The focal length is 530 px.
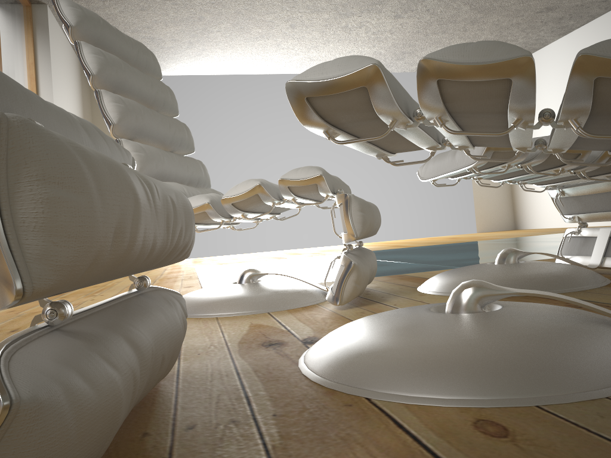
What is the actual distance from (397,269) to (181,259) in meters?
1.81

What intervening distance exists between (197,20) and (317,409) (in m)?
5.34

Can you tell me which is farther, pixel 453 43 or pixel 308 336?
pixel 453 43

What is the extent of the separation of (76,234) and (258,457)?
28 centimetres

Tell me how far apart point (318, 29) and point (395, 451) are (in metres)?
5.84

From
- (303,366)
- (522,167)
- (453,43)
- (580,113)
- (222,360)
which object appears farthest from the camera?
(453,43)

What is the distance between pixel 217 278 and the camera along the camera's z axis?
9.41ft

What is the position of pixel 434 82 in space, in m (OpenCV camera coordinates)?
(0.15, -0.15, 0.61)

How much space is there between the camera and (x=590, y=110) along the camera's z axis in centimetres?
59

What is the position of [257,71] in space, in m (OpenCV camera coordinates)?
(-0.65, -1.92, 7.16)

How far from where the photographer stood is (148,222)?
0.50 meters

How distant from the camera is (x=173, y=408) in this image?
667 millimetres

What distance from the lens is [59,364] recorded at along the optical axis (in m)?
0.39

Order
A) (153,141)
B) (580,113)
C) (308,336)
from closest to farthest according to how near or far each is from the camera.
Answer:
1. (580,113)
2. (308,336)
3. (153,141)

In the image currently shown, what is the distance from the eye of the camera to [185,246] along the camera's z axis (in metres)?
0.73

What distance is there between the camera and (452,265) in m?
2.46

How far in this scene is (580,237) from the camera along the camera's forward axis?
1.80 metres

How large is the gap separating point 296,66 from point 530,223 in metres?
4.04

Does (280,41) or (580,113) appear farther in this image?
(280,41)

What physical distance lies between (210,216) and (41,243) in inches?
45.0

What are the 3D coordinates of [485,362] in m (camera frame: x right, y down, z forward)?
(0.21, 0.18, 0.63)

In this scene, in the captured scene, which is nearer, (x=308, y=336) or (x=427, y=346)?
(x=427, y=346)

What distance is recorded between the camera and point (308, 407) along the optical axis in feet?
2.06
